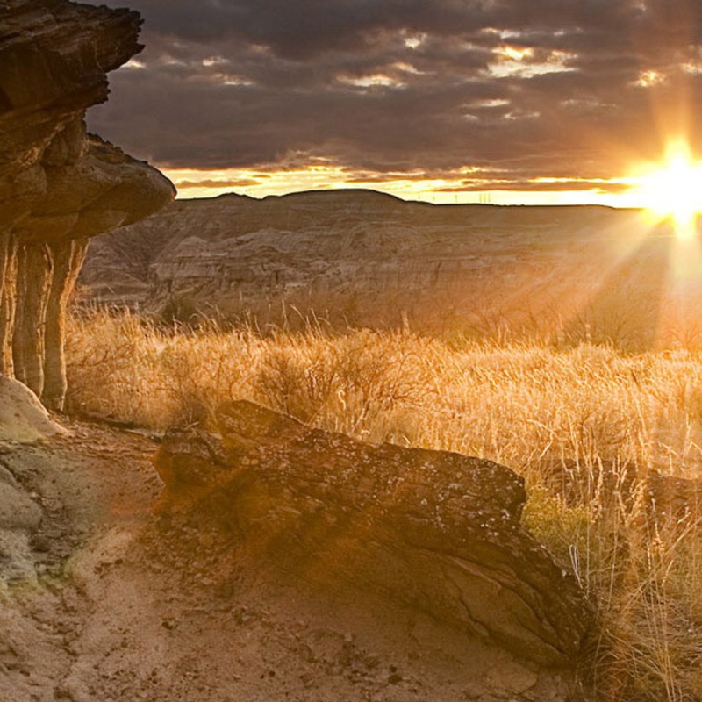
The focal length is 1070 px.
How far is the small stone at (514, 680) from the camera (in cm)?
525.4
